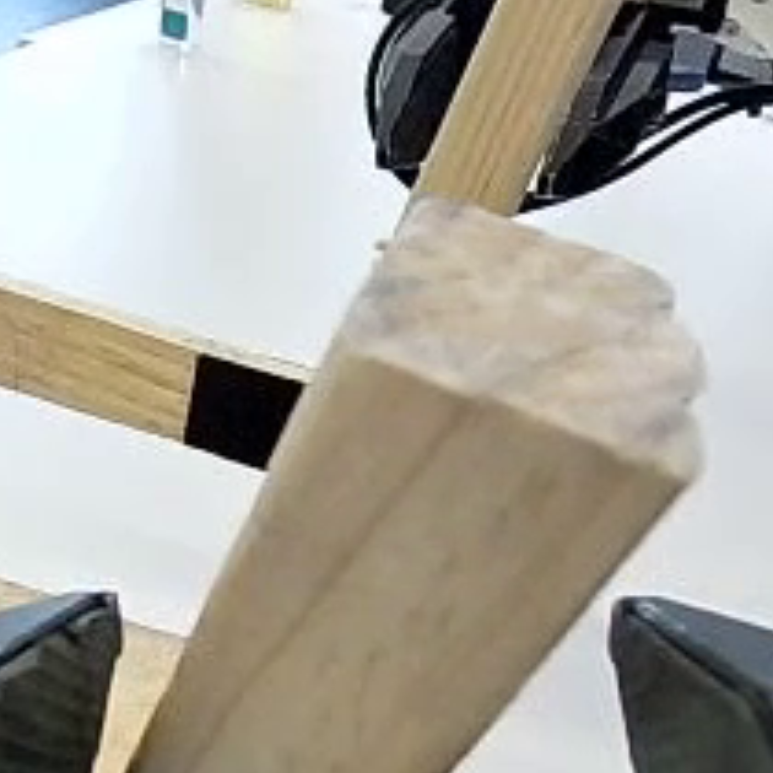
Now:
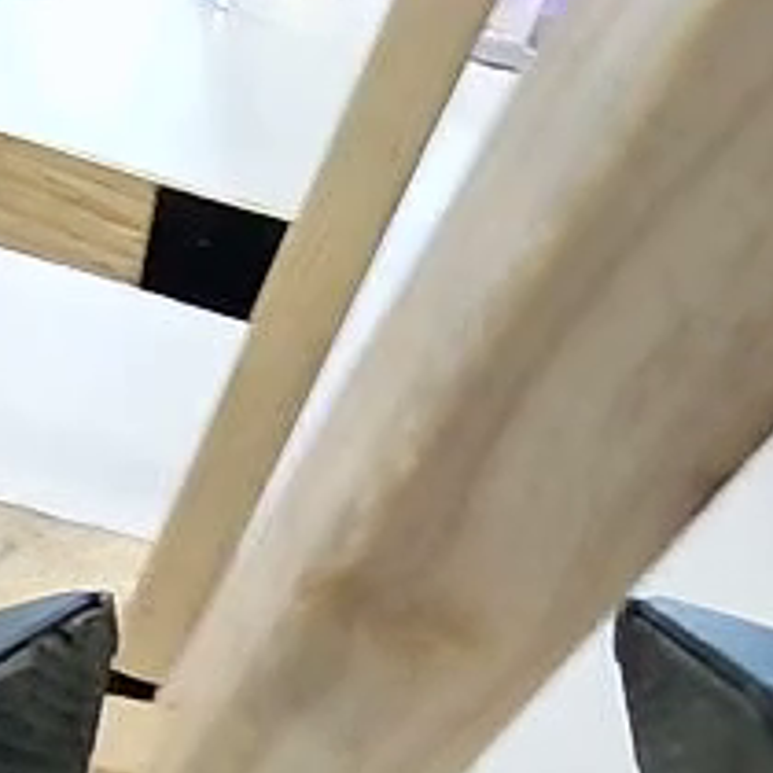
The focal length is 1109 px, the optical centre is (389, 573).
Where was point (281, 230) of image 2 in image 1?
[297, 391]
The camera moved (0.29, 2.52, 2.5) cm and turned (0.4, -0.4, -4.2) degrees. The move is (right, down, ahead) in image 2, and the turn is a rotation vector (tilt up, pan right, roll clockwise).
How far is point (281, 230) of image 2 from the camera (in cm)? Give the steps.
In image 1: (297, 391)
Lens distortion: small
Corrected for the turn = (297, 391) rotated by (-0.4, 0.4, 4.2) degrees = (318, 393)
Disparity in y = 393 − 230 = 163 px
Pixels from centre = 393 − 573 = -180 px
Depth = (focal length × move down − pixels from centre × move ahead) ÷ disparity = (1109 × 2.52 − (-180) × 2.5) ÷ 163 = (2794.68 − (-450)) ÷ 163 = 3244.68 ÷ 163 = 19.9 cm
